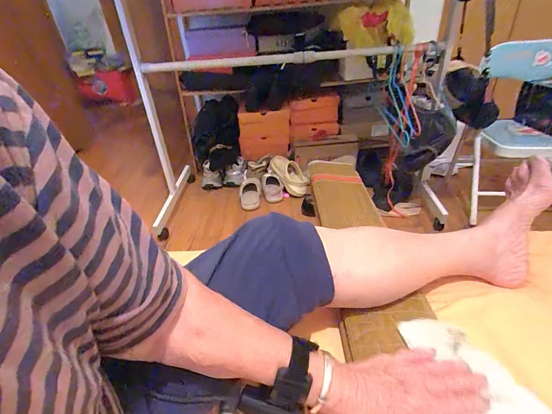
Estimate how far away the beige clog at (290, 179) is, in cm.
129.4
